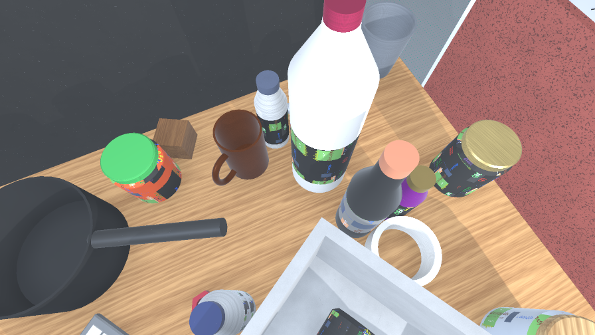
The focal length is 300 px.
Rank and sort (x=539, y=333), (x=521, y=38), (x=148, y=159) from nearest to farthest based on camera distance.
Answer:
(x=539, y=333)
(x=148, y=159)
(x=521, y=38)

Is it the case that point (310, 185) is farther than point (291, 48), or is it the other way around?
point (291, 48)

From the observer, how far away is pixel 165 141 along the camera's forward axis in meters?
0.466

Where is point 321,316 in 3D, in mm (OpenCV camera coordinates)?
(33, 205, 410)

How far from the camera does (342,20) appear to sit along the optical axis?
0.212 meters

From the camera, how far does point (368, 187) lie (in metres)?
0.305

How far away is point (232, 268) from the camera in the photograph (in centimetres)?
43.7

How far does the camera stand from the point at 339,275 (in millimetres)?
431

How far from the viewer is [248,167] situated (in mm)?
448

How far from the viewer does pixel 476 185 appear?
0.421 meters

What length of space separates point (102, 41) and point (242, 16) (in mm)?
245

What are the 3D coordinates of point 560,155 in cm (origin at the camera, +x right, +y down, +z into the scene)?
(52.9, -2.5, 59.9)

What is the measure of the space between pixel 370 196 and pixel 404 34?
353mm

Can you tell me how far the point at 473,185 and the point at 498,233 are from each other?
0.103 m

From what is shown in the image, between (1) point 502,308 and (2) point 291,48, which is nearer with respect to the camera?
(1) point 502,308

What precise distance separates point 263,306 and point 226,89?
0.574m

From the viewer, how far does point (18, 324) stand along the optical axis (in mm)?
410

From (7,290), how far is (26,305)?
3.3 centimetres

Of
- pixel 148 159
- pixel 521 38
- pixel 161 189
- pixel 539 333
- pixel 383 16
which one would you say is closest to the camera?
pixel 539 333

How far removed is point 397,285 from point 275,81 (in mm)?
272

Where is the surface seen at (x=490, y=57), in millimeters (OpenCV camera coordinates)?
(426, -243, 657)

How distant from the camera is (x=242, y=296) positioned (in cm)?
35.7

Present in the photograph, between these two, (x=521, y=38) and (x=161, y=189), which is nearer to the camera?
(x=161, y=189)
